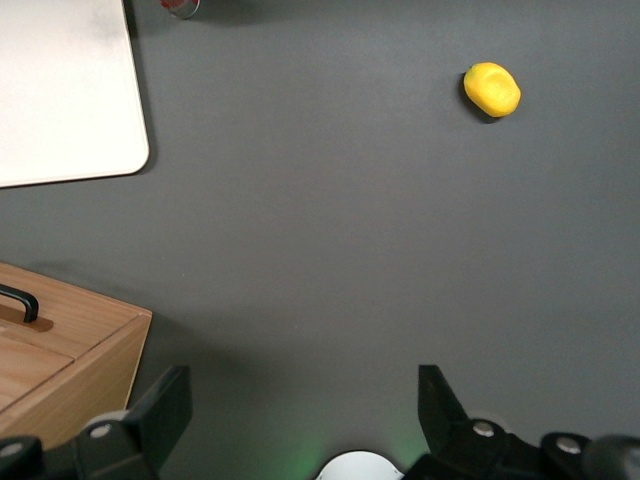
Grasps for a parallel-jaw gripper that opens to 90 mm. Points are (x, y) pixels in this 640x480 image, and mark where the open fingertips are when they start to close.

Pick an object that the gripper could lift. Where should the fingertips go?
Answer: [[461, 108], [511, 72]]

